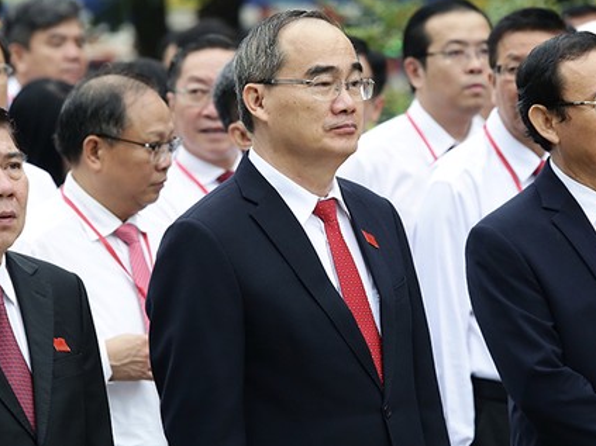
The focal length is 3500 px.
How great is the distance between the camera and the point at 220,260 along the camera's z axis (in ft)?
29.5

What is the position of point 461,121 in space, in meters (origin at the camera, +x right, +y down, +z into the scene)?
(0.72, -0.45, 15.34)

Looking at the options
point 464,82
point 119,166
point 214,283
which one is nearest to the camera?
point 214,283

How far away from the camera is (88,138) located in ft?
40.1

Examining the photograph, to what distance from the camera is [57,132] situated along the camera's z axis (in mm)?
12606

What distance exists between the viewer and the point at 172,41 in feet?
63.9

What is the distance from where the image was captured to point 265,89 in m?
9.52

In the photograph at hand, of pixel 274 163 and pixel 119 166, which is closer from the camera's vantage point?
pixel 274 163

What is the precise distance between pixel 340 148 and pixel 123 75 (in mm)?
3273

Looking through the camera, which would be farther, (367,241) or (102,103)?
(102,103)

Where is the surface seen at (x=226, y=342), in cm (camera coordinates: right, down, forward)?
(-18, 31, 891)

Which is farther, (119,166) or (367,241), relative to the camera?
(119,166)

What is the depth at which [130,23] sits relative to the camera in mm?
27859

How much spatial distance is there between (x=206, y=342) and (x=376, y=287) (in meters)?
0.68

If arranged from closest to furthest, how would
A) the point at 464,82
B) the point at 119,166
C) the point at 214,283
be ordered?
the point at 214,283 → the point at 119,166 → the point at 464,82

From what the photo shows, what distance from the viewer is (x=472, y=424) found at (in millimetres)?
12452

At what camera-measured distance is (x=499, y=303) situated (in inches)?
396

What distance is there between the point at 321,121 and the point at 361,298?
1.60ft

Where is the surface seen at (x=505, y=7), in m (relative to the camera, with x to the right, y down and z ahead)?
(1.32, -1.37, 22.18)

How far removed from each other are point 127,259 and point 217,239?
2955 mm

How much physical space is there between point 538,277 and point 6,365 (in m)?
1.67

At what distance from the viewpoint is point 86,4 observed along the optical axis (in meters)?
30.5

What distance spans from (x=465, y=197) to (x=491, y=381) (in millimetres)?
736
